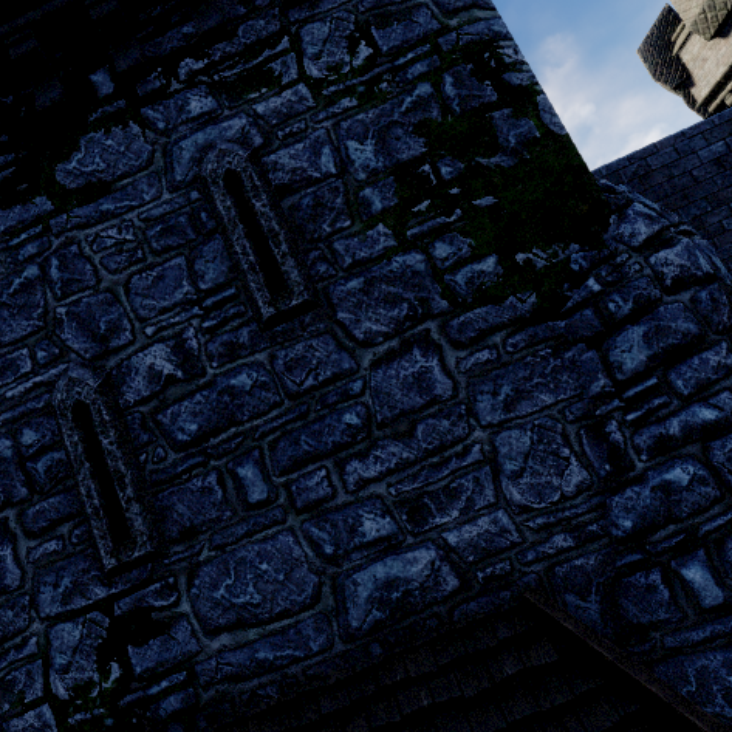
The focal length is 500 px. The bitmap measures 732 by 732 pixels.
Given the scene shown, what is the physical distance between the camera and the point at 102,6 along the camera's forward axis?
18.4 ft

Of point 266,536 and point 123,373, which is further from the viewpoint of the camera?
point 123,373

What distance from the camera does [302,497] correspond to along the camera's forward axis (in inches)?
185

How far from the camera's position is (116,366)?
514 centimetres

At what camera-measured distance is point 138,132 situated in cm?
567

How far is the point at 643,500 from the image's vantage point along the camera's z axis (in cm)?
426

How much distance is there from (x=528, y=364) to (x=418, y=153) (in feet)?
8.11

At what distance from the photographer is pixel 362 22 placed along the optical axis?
5.68 metres

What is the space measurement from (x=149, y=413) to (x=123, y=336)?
893 mm

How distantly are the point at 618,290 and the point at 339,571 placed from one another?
3.73m

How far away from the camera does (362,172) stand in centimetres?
532

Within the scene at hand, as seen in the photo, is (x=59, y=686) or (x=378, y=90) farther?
(x=378, y=90)

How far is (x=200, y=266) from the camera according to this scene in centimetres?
528

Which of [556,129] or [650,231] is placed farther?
[556,129]

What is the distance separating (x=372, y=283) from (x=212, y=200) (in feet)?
6.39

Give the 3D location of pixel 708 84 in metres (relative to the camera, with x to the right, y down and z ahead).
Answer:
(9.99, -8.18, 15.13)

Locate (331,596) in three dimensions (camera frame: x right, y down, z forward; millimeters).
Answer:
(-317, 2152, 4487)

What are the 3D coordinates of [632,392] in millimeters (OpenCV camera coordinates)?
(2389, 249, 4485)

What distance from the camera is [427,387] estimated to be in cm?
480

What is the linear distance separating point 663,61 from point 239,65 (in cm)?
1594

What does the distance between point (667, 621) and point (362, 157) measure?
17.0 ft
